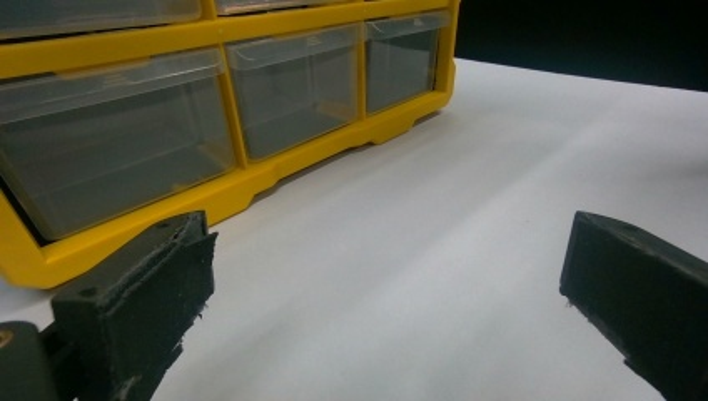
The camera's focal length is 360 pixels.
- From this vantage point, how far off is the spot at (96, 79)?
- approximately 6.8 inches
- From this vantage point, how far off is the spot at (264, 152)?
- approximately 10.5 inches
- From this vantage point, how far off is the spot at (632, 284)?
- approximately 2.6 inches
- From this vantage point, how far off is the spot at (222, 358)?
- approximately 6.5 inches
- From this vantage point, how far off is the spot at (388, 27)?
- approximately 11.7 inches
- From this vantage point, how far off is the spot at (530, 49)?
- approximately 22.5 inches
